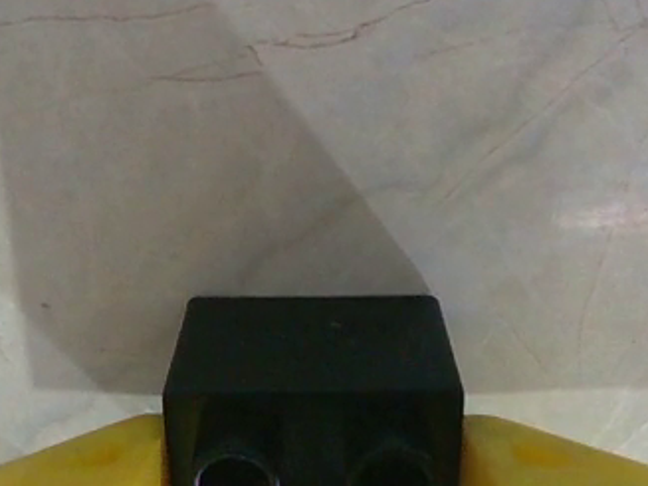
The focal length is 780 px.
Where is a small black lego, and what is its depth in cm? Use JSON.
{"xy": [312, 369], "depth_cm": 8.4}
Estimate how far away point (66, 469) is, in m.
0.076
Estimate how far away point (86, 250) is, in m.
0.096
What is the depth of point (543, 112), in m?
0.089
